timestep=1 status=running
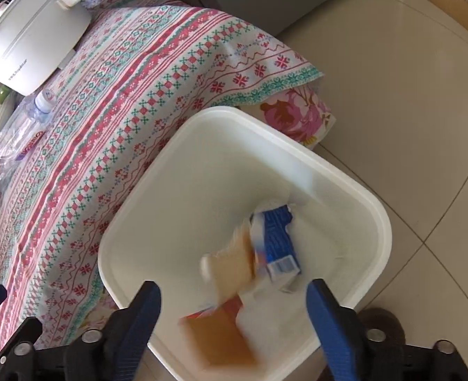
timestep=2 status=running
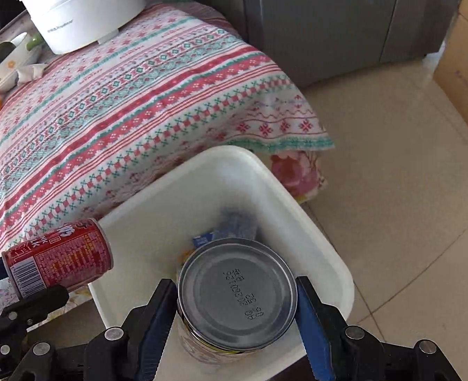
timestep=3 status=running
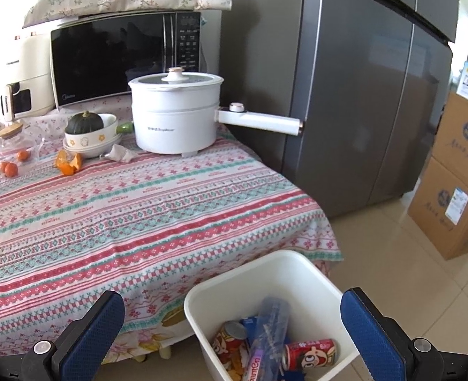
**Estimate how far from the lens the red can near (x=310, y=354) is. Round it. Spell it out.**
thirty-three centimetres

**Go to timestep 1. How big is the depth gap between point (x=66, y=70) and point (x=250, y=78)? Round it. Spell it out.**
seven centimetres

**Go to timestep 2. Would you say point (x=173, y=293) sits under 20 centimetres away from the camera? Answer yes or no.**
yes

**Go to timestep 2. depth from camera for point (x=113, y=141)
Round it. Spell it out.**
twenty-two centimetres

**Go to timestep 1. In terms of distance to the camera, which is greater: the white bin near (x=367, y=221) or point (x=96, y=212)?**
point (x=96, y=212)

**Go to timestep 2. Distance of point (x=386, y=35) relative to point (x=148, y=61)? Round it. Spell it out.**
seventy centimetres

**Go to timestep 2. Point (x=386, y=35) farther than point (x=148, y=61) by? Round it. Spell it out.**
twenty-five centimetres

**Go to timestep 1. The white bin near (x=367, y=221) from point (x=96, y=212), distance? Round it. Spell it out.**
twenty-five centimetres

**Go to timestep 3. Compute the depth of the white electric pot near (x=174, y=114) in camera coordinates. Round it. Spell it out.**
fifty-three centimetres

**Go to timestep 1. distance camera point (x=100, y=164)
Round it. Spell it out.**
twenty centimetres

